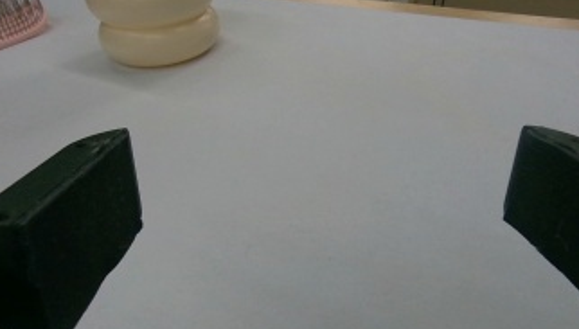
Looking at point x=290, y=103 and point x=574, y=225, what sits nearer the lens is point x=574, y=225.
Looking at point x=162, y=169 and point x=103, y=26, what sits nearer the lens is point x=162, y=169.
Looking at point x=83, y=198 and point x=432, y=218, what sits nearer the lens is point x=83, y=198.
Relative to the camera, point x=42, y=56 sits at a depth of 353 mm.
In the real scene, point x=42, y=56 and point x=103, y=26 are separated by 83 mm, point to point.
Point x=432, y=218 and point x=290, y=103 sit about 128 mm from each other.
